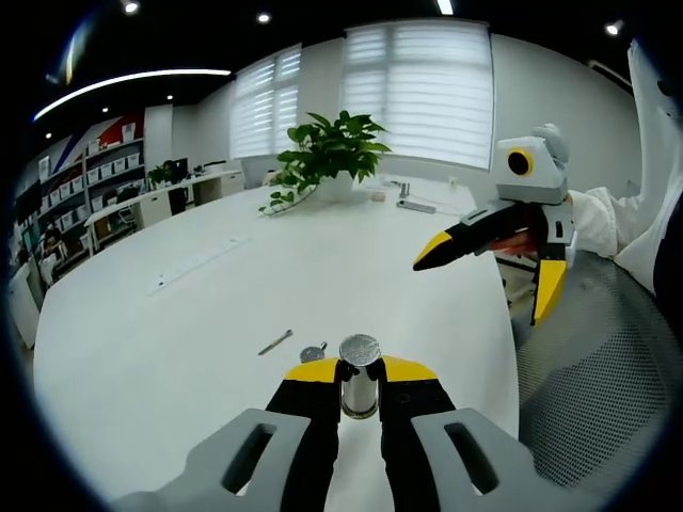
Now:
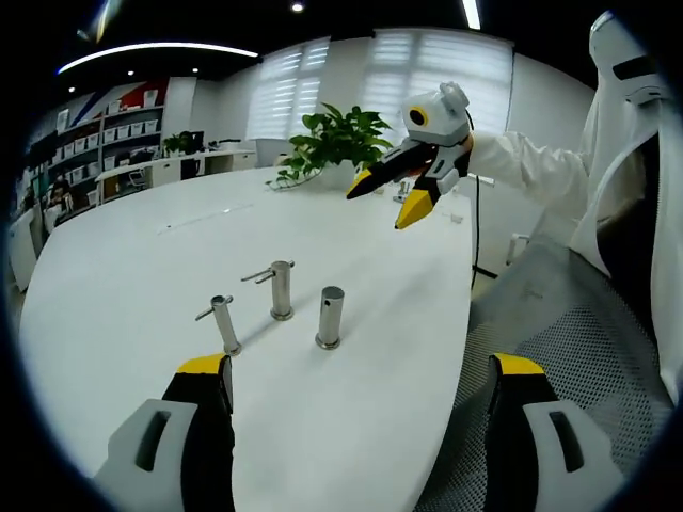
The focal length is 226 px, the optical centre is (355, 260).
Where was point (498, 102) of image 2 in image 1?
[482, 86]
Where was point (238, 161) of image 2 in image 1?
[226, 183]
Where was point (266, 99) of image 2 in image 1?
[245, 116]
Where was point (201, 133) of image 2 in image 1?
[184, 160]
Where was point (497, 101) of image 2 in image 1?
[480, 85]
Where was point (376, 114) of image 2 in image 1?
[367, 117]
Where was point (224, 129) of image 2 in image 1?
[207, 152]
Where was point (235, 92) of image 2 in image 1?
[212, 113]
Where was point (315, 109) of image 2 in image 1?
[297, 119]
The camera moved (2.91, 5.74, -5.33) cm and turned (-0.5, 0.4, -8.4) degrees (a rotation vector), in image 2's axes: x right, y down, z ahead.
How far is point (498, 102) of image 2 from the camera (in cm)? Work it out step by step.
In image 1: (482, 86)
Lens distortion: too large to triangulate
Depth ≈ 155.2 cm
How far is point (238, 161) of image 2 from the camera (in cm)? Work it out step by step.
In image 1: (226, 183)
Lens distortion: too large to triangulate
Depth ≈ 263.0 cm
